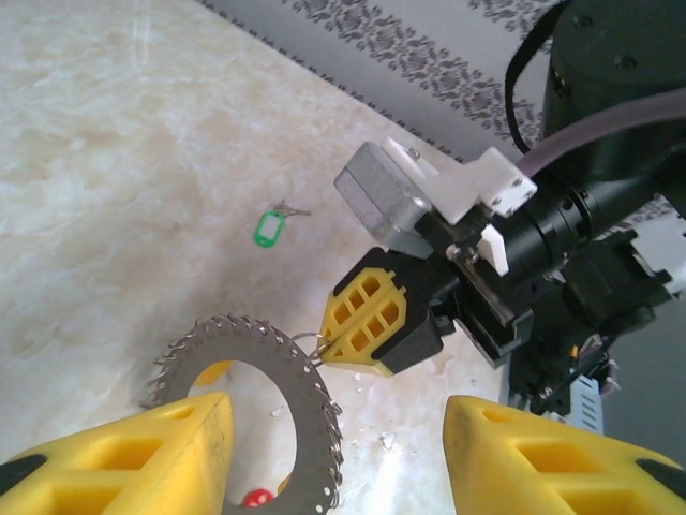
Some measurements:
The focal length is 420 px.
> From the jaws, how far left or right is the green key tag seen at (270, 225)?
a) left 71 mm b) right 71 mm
a
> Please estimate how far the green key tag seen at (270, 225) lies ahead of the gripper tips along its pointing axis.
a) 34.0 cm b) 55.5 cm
a
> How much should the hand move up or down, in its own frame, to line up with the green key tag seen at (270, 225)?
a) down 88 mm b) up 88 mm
a
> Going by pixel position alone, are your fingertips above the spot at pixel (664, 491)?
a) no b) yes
b
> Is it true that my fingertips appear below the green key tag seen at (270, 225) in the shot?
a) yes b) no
a
